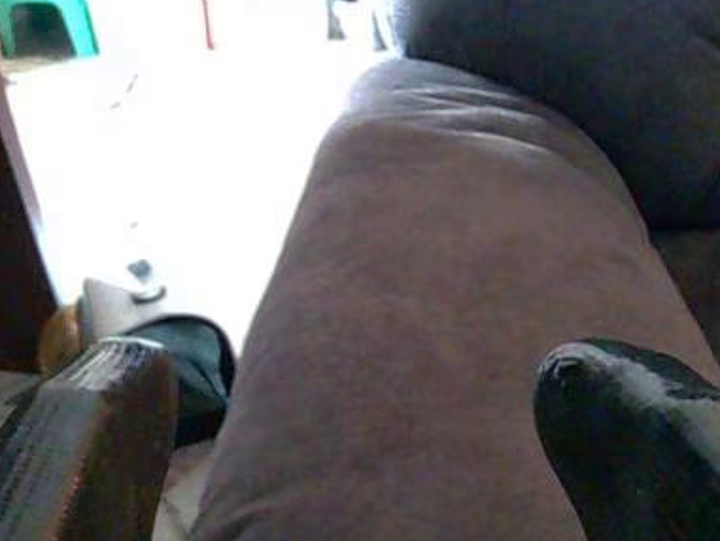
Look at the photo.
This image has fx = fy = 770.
(1) Of the two, the surface at <276, 354> and the surface at <499, 4>, which one is farther back?
Solution: The surface at <499, 4>
(2) From this vantage point, how far off is the surface at <295, 345>?
Solution: 35.7 cm
(3) Is the surface at <233, 460> more than 56 cm from where the picture was taken? (yes/no)
Solution: No
(4) What distance is the surface at <492, 116> from the camera at?
Solution: 60.1 cm
